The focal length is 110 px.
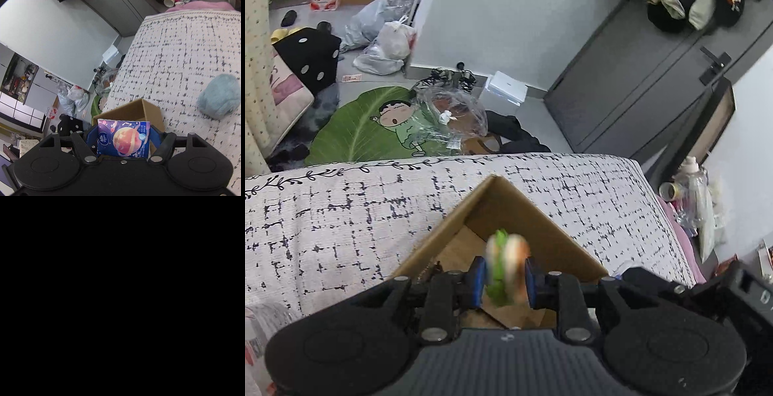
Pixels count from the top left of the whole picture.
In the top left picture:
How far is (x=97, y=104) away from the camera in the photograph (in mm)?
1191

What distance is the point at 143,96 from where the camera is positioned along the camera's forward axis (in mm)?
318

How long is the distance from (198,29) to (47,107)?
2.512 metres

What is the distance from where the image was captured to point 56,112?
193.7 centimetres

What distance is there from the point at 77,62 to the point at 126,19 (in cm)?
75.5

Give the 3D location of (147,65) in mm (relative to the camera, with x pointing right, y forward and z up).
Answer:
(78, 346, 111)

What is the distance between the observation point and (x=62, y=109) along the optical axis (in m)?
1.807

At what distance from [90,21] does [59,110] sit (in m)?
1.633

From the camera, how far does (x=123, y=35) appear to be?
1.399 m

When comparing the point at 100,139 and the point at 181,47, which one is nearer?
the point at 100,139

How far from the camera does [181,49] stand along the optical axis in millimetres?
279

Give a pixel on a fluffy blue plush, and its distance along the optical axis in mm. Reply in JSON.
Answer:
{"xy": [220, 96], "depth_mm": 131}

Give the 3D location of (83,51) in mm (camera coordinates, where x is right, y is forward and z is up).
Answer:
(-467, 1149, 554)

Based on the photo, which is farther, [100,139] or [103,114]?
[103,114]

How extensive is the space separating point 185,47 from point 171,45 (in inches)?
1.98

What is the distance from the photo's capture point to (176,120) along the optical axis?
23.6 centimetres

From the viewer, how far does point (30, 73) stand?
1.613 meters

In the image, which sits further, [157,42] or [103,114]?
[157,42]

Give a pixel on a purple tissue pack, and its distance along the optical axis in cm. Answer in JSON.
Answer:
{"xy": [123, 138], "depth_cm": 11.8}
